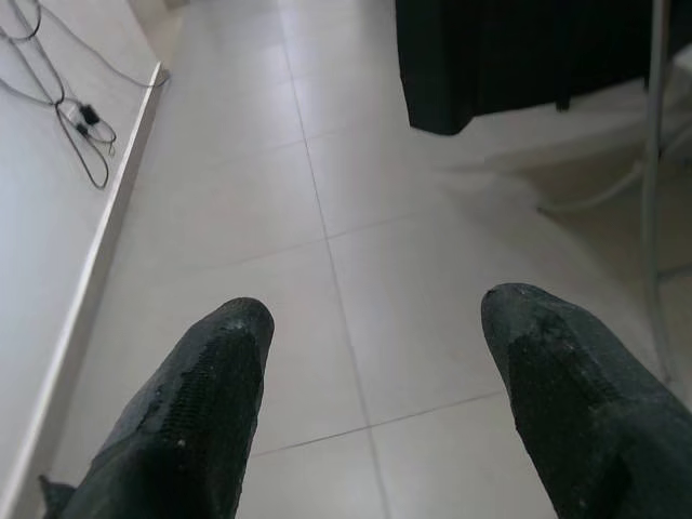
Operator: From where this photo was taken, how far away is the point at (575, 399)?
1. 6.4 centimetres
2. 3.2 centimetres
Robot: 1
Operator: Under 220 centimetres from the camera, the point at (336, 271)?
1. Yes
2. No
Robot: 1
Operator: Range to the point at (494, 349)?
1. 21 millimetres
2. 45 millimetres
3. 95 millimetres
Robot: 3
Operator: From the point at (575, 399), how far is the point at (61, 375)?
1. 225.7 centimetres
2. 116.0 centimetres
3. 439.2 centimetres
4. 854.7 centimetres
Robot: 2
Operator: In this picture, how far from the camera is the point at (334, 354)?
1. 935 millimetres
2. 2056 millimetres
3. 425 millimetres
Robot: 1
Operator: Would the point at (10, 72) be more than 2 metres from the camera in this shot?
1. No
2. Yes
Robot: 1
